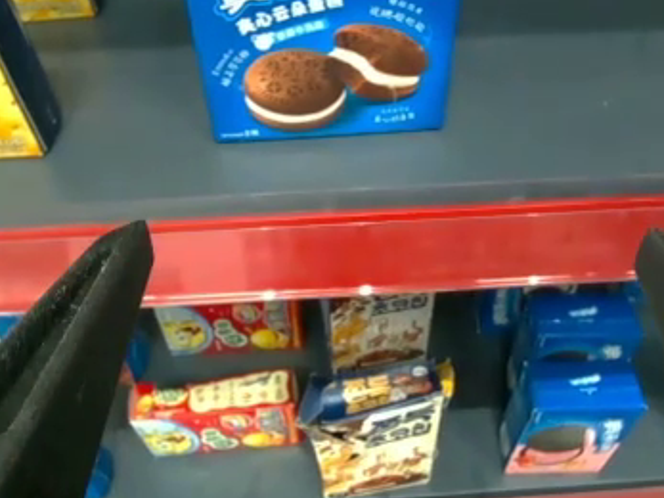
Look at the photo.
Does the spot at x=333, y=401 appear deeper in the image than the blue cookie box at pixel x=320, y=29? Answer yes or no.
yes
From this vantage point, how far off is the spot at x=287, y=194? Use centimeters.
26.0 cm
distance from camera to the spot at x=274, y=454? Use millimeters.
586 mm
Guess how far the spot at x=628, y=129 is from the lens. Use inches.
11.2 in
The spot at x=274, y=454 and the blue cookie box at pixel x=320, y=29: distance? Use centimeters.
44.3 cm
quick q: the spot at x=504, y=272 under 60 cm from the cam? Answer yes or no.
yes
